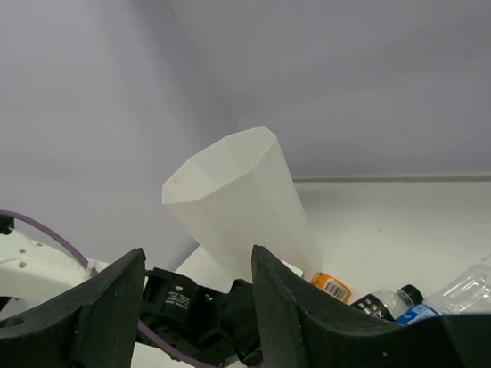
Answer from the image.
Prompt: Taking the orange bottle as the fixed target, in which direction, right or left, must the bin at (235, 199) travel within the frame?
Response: right

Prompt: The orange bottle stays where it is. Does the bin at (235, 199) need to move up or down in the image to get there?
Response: down

